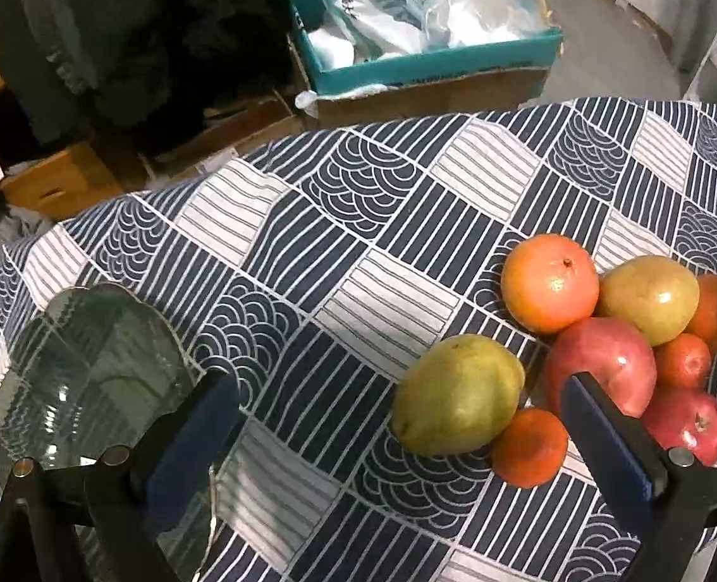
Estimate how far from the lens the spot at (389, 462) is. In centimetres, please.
21.2 centimetres
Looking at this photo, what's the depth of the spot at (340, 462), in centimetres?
20.5 centimetres
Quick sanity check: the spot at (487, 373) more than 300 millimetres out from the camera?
no
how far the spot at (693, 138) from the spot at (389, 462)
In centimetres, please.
44.9 centimetres
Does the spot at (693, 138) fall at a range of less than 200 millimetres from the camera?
no
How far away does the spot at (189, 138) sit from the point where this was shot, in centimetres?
69.0 centimetres
